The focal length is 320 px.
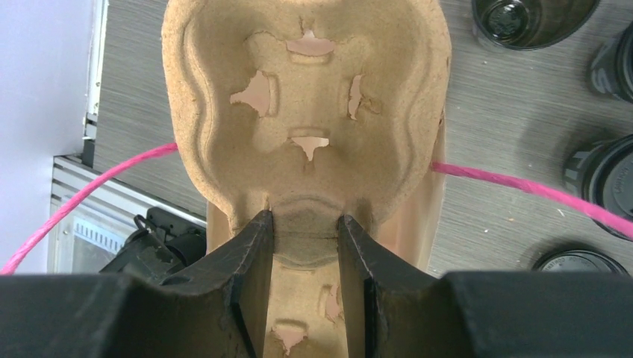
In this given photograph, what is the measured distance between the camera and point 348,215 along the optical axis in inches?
5.46

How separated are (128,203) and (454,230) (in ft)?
1.64

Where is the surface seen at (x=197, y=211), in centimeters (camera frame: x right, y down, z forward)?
(-17.6, 4.3, 49.3)

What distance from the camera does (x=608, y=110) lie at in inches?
12.62

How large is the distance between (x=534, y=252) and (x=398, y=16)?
1.193 ft

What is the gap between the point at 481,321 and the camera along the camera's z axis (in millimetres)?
32

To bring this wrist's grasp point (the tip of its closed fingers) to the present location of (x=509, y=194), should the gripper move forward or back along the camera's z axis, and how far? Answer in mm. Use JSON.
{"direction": "forward", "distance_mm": 213}

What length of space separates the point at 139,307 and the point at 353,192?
109 mm

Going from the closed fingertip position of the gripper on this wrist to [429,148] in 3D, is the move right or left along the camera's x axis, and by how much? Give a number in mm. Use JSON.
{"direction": "right", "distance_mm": 49}

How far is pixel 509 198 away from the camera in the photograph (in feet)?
1.19

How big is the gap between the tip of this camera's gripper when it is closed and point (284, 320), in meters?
0.06

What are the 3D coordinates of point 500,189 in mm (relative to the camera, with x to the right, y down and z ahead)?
(214, 8, 364)

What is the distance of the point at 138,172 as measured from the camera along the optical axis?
51.5 cm

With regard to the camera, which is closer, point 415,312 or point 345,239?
point 415,312

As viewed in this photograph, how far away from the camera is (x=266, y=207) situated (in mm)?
141

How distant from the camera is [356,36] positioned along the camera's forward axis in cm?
12.9

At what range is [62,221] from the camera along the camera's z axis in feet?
1.93

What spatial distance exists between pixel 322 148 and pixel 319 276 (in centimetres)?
6.2

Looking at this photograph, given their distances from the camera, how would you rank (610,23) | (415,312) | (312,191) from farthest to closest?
(610,23), (312,191), (415,312)

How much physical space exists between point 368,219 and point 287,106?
61mm

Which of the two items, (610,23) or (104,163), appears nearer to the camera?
(610,23)

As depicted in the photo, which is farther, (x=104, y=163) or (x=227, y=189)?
(x=104, y=163)

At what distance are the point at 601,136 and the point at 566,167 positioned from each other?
52mm

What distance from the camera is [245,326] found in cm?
8.4

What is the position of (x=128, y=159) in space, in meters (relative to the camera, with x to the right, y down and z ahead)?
(-0.294, -0.037, 0.514)

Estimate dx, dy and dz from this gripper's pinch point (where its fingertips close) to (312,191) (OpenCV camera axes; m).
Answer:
(0.003, -0.014, -0.010)

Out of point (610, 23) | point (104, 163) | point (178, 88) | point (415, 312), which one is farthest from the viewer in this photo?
point (104, 163)
